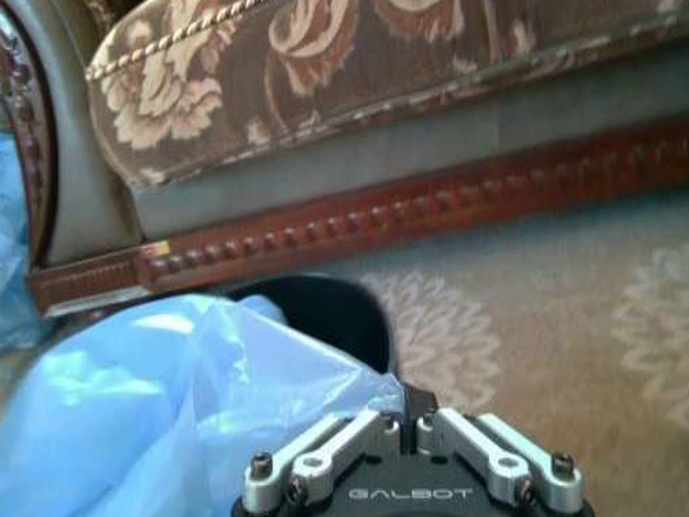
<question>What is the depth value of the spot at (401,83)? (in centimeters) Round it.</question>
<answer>The spot at (401,83) sits 63 cm from the camera.</answer>
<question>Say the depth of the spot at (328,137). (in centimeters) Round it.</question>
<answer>The range from the camera to the spot at (328,137) is 70 cm.</answer>
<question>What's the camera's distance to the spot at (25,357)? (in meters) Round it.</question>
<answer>Along the camera's viewing axis, the spot at (25,357) is 1.06 m out.</answer>
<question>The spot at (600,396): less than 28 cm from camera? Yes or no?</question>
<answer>no</answer>
